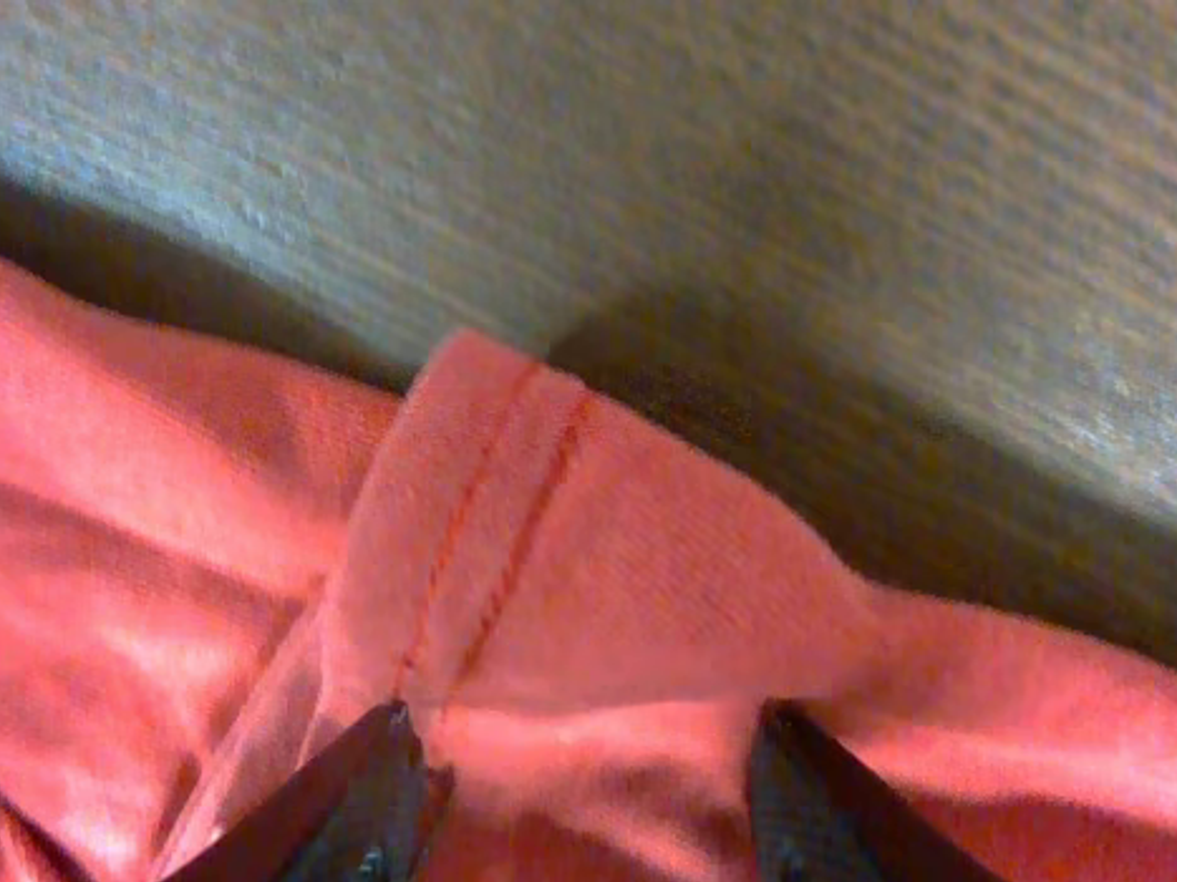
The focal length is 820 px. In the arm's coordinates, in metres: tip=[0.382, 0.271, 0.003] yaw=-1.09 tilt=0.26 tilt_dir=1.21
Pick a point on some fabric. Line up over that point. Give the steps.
Fabric: at (149, 550)
Where the gripper would land: (580, 752)
Error right in the image ≈ -0.050 m
Error up in the image ≈ 0.023 m
Image right, in the arm's axes = (cos(yaw), sin(yaw)) = (cos(-1.09), sin(-1.09)) = (0.462, -0.887)
Image up, in the arm's axes = (-sin(yaw), cos(yaw)) = (0.887, 0.462)
Move = error right * image right + error up * image up = -0.050 * (0.462, -0.887) + 0.023 * (0.887, 0.462) = (-0.003, 0.055) m
New position = tip + move = (0.382, 0.271) + (-0.003, 0.055) = (0.379, 0.326) m
Distance to move = sqrt((-0.003)^2 + 0.055^2) = 0.055 m
Lined up to begin with (within 0.02 m)? 0.055 >= 0.02, so no
